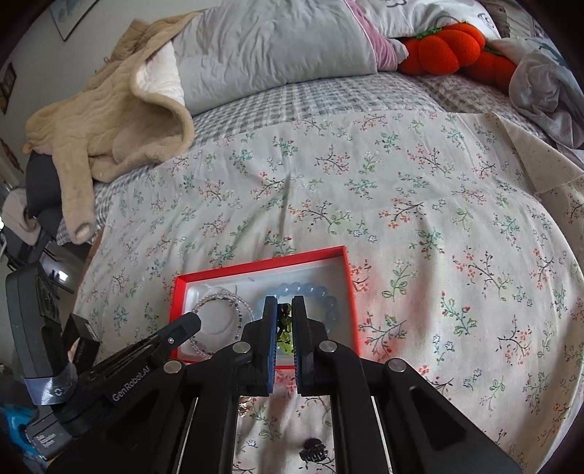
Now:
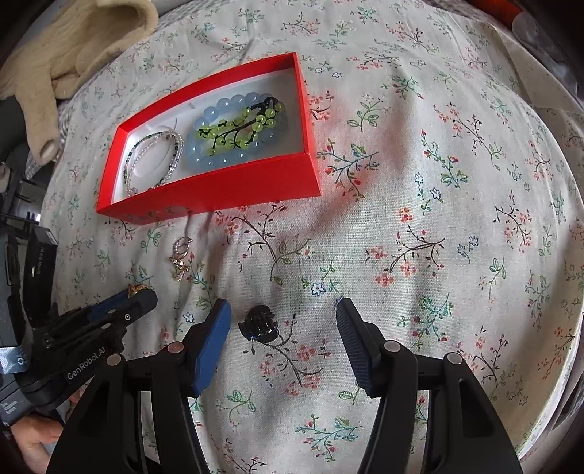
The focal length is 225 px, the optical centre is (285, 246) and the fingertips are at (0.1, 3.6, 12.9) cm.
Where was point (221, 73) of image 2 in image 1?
[278, 258]
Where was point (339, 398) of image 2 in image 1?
out of view
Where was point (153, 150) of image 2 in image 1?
[216, 310]
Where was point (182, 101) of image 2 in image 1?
[241, 272]
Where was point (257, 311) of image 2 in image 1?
[312, 443]
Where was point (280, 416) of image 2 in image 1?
out of view
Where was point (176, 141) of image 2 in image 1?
[238, 310]
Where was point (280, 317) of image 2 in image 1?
[329, 446]
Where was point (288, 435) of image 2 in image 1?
out of view
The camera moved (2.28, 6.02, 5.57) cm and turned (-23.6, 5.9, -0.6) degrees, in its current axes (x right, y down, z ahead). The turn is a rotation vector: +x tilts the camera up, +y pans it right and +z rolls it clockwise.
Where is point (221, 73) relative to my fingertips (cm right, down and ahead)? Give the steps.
Match in image 1: (278, 258)
Lens distortion: too large to triangulate
Depth ≈ 12.4 cm
Right of the camera ≈ -4.8 cm
Down from the camera ≈ -12.8 cm
Offset = (right, down, depth) − fingertips = (-4.8, -12.8, 12.4) − (0.1, 3.6, 12.9) = (-4.9, -16.4, -0.5) cm
Would closing now pinch that exact spot? no
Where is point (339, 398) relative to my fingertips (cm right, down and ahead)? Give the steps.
Match in image 1: out of view, so can't triangulate
Depth ≈ 12.0 cm
Right of the camera ≈ 3.5 cm
Down from the camera ≈ 10.0 cm
Offset = (right, down, depth) − fingertips = (3.5, 10.0, 12.0) − (0.1, 3.6, 12.9) = (3.4, 6.4, -0.9) cm
Would closing now pinch that exact spot? no
